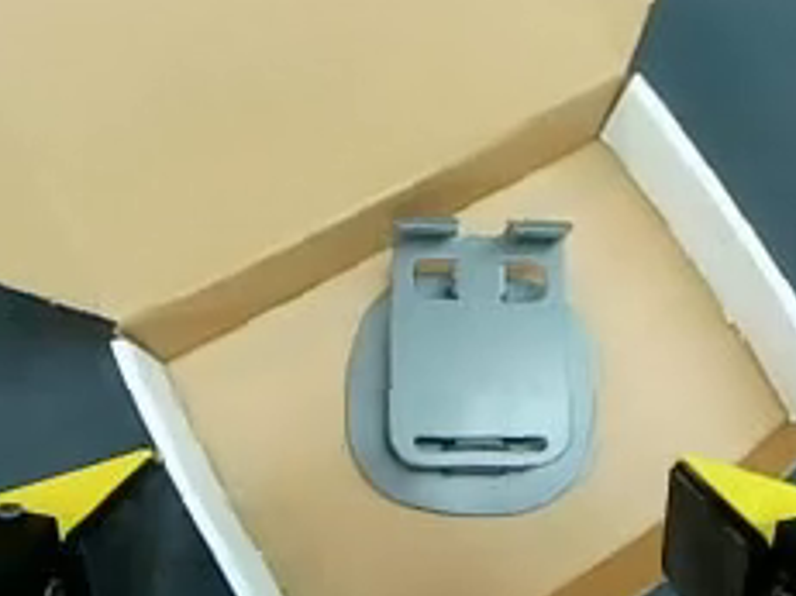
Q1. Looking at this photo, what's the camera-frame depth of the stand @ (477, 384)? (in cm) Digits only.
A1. 22.0

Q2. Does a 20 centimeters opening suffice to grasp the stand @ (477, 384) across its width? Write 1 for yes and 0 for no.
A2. 1

